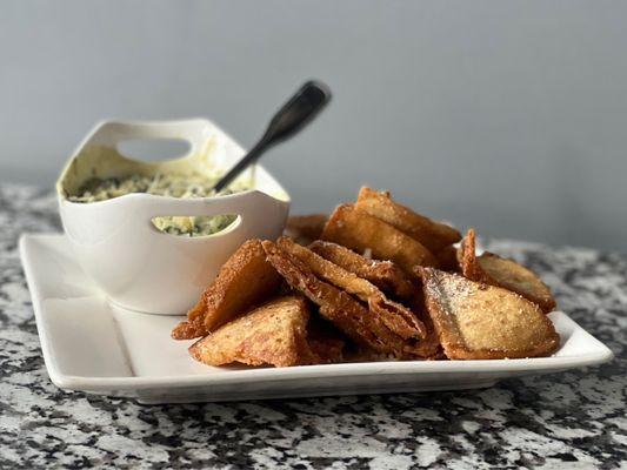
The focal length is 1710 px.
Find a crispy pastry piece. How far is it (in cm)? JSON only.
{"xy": [359, 290], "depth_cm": 74.5}
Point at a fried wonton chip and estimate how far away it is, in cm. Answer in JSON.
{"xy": [335, 303], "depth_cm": 74.2}
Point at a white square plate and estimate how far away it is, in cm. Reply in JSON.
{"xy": [175, 376], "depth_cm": 69.3}
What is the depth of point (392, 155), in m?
1.26
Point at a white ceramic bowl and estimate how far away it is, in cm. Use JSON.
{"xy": [129, 217], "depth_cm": 79.5}
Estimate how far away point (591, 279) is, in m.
0.98
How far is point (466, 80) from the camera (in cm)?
120.3
